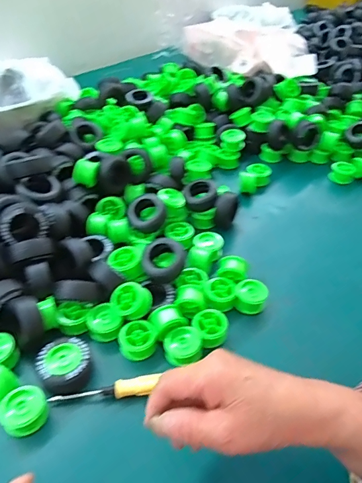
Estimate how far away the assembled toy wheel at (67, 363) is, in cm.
36.6
